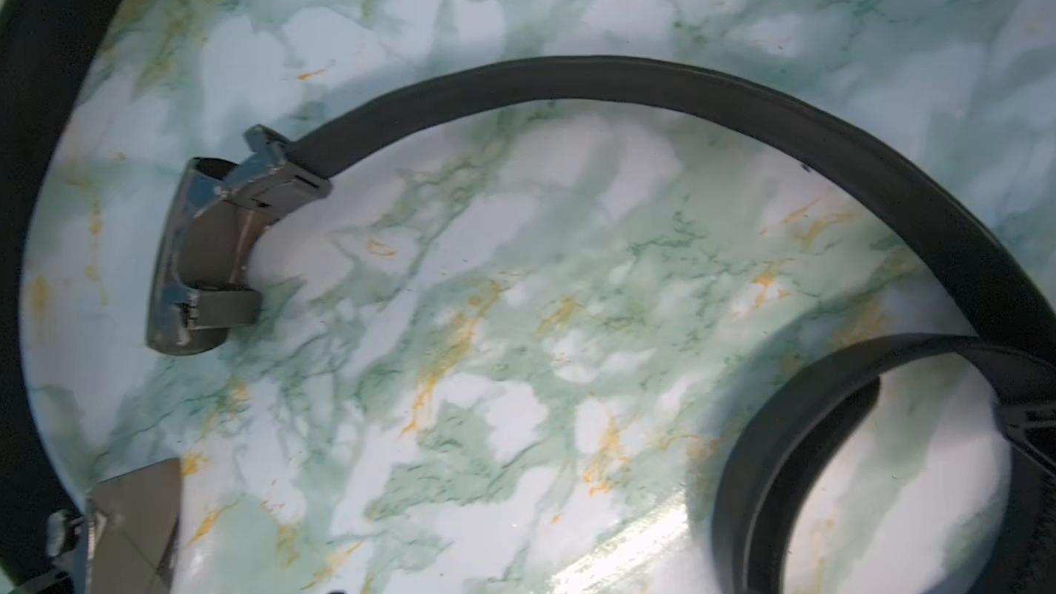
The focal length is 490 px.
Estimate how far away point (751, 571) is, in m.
0.192
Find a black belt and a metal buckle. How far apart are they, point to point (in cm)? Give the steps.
Black belt: at (1040, 581), depth ≈ 20.5 cm
Metal buckle: at (231, 201), depth ≈ 17.3 cm
Gap across the image ≈ 34.7 cm
Depth gap = 20.5 − 17.3 = 3.2 cm
Distance = √(gap across the image² + depth gap²) = √(34.7² + 3.2²) = 34.8 cm
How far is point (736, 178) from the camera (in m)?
0.209
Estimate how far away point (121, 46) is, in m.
0.198
